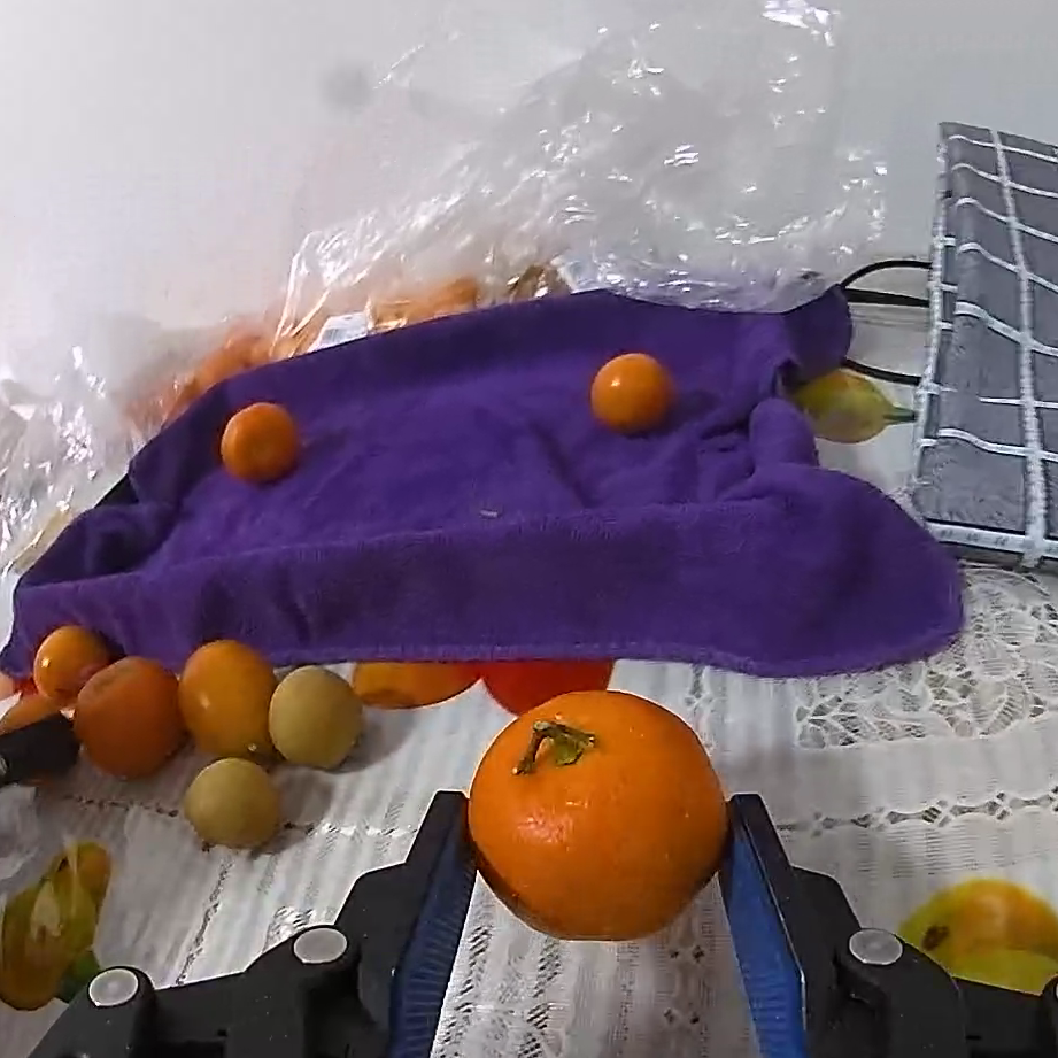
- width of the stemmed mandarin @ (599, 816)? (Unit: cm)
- 4.0 centimetres
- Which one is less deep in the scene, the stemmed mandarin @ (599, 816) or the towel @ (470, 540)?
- the stemmed mandarin
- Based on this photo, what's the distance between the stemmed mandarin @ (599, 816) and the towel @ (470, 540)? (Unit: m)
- 0.106 metres
